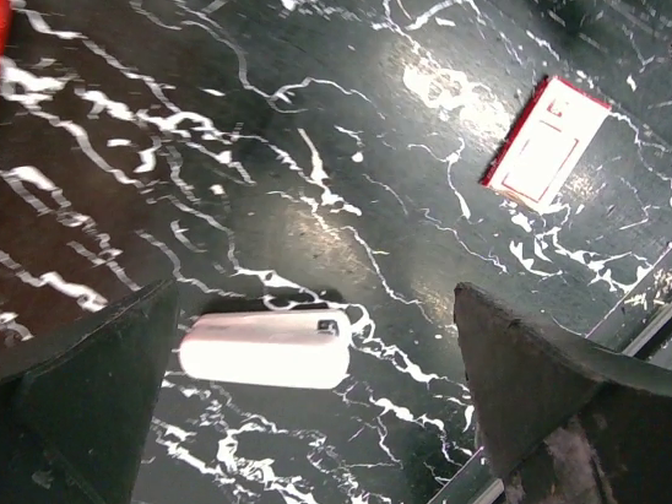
- TCP to the small red-and-white box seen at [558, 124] along tool axis (centimetres): 14.2
- the small red-and-white box L/R of the jaws: right
